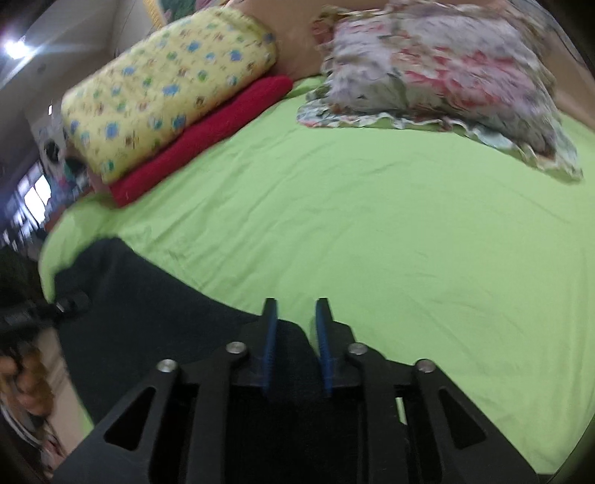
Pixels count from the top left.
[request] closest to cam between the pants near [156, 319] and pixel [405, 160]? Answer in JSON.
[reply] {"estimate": "pants near [156, 319]"}
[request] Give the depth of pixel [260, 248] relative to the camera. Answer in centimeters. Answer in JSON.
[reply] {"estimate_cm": 17.9}
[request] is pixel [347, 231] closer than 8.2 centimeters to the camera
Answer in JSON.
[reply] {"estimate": false}
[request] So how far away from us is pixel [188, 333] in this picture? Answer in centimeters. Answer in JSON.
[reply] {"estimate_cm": 12.7}
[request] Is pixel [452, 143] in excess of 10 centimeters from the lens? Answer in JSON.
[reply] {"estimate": true}
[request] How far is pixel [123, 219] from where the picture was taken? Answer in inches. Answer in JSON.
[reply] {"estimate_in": 11.9}
